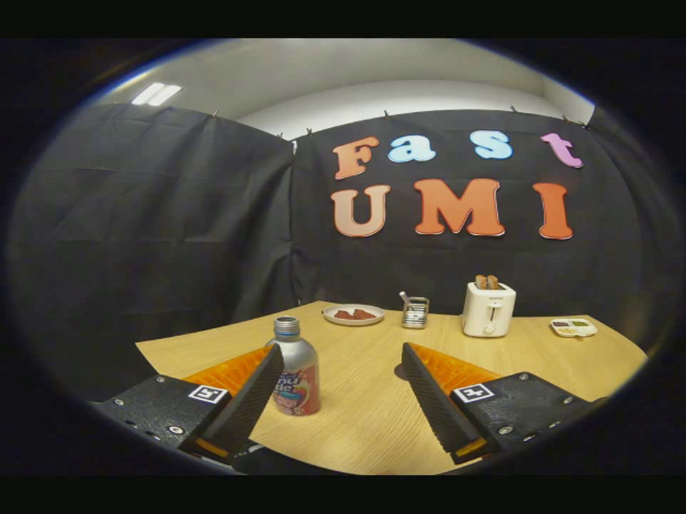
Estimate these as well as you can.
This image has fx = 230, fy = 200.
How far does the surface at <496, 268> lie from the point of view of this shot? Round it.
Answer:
The distance between the lens and the surface at <496, 268> is 81 cm.
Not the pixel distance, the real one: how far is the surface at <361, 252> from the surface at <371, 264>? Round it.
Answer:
Going straight from the surface at <361, 252> to the surface at <371, 264> covers 9 cm.
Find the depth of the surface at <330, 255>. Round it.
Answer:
Relative to the camera, the surface at <330, 255> sits at a depth of 131 cm.
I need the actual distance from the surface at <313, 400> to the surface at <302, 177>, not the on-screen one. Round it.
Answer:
The distance of the surface at <313, 400> from the surface at <302, 177> is about 143 cm.
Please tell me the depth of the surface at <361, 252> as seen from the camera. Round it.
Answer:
Along the camera's viewing axis, the surface at <361, 252> is 120 cm out.
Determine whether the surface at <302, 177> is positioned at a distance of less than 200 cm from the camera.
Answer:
Yes
